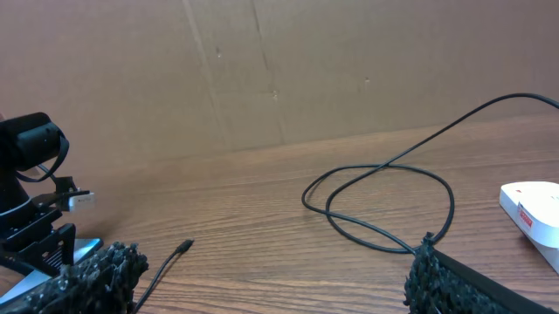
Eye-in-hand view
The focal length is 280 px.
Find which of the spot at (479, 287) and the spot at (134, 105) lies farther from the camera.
Of the pair the spot at (479, 287) and the spot at (134, 105), the one farther out is the spot at (134, 105).
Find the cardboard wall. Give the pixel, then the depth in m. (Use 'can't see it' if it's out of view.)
(279, 70), 0.591 m
